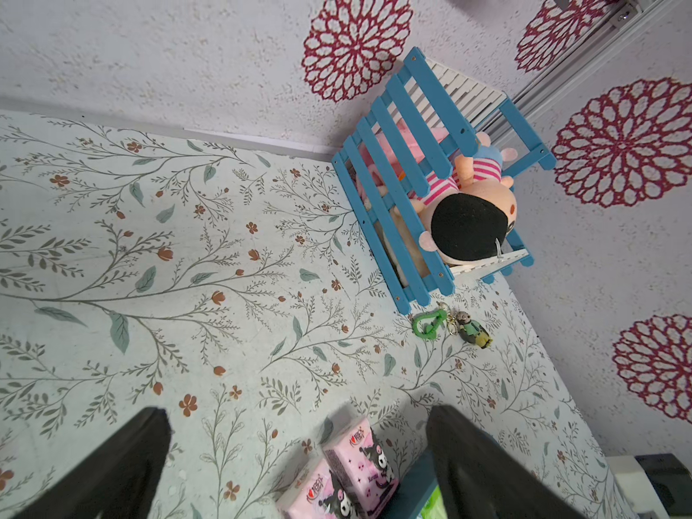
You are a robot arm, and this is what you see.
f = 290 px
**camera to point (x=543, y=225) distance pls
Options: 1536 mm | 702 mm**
702 mm

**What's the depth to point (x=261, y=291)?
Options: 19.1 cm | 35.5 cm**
35.5 cm

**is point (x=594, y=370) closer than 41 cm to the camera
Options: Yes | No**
No

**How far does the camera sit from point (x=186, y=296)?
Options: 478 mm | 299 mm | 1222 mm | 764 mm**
299 mm

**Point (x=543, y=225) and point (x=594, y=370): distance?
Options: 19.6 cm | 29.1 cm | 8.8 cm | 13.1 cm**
29.1 cm

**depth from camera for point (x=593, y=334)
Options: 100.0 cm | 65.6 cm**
65.6 cm

